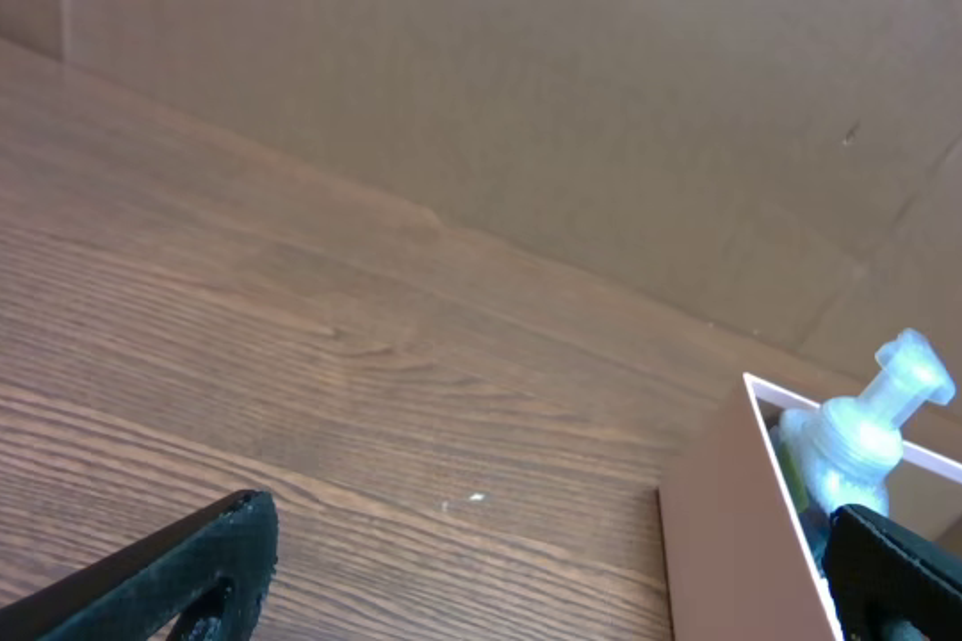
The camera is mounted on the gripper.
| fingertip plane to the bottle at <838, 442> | 15 cm |
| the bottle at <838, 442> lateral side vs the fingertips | right |
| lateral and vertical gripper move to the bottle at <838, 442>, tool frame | 14 cm to the right, 10 cm down |
